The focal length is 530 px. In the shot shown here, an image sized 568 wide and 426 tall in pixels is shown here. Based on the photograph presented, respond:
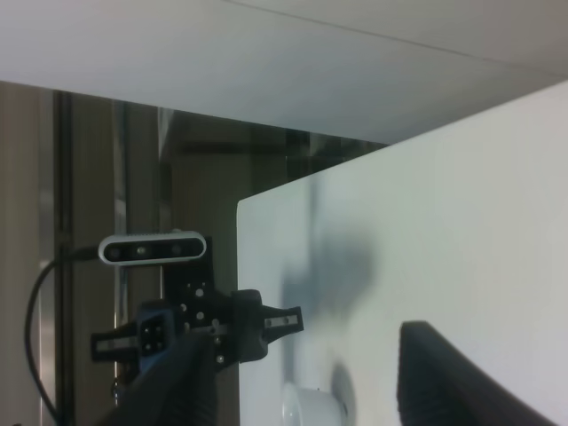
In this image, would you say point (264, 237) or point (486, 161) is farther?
point (264, 237)

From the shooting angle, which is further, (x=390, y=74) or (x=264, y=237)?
(x=264, y=237)

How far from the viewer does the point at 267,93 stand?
1.937ft

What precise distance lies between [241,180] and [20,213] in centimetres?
60.6

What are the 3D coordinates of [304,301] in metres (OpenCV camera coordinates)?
(0.023, 0.087, 0.545)

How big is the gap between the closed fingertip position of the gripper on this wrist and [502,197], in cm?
16.6

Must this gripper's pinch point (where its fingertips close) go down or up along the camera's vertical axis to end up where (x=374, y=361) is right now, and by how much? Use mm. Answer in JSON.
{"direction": "down", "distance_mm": 73}

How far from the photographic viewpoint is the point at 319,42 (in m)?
0.48

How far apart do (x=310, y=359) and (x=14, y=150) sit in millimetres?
1169

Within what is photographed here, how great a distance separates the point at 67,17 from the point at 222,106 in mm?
218

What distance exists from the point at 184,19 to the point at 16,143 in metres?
1.13

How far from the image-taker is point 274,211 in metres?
0.67

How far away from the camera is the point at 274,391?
647 millimetres

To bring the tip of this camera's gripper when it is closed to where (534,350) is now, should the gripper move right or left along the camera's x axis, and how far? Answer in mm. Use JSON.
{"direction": "right", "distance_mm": 102}

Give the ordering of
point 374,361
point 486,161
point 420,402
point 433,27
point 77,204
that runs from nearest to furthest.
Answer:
point 420,402 < point 486,161 < point 374,361 < point 433,27 < point 77,204

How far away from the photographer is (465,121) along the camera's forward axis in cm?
27.8

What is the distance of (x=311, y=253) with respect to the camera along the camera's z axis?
52.7cm

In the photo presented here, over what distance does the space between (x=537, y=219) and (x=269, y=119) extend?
475mm

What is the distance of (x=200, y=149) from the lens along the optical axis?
1.59m

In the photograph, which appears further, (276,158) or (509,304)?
(276,158)

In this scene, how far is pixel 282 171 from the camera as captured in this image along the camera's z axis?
167.5cm

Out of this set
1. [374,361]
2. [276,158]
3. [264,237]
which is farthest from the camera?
[276,158]

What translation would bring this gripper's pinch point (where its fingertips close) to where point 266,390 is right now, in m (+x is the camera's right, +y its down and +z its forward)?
(-0.025, 0.192, 0.565)

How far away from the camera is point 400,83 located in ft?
1.84

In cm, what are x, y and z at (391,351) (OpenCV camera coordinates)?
(7.3, 9.0, 35.7)

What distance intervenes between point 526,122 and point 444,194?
0.07 metres

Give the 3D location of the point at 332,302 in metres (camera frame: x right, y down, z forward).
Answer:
(0.044, 0.075, 0.467)
